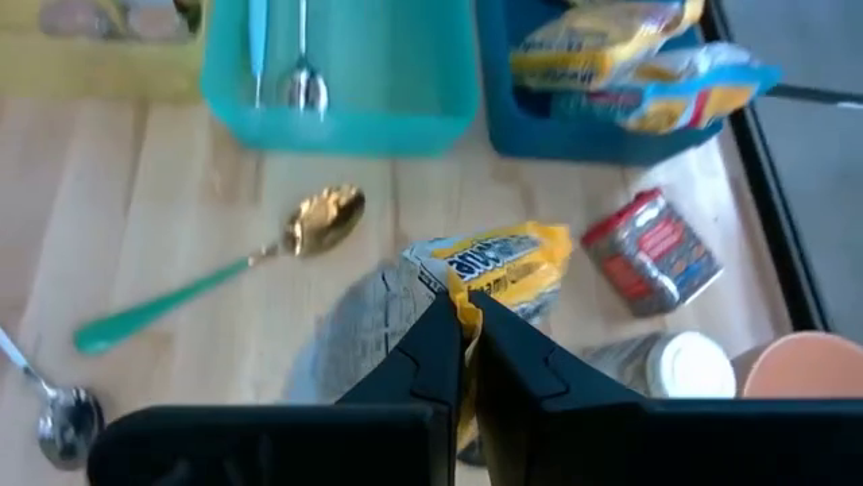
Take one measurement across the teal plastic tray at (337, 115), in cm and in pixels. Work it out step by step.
Real size ≈ 18.7 cm
Edge pixels: (201, 78), (478, 78)
Apparent size = 478 − 201 = 277 px
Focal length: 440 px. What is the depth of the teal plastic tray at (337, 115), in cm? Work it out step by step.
Distance = focal length × real size / apparent size = 440 × 18.7 / 277 = 29.7 cm
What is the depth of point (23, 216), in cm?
29.0
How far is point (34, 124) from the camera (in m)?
0.312
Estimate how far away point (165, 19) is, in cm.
29.3
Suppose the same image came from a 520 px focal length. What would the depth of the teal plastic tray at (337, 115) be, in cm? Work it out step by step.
Distance = focal length × real size / apparent size = 520 × 18.7 / 277 = 35.1 cm
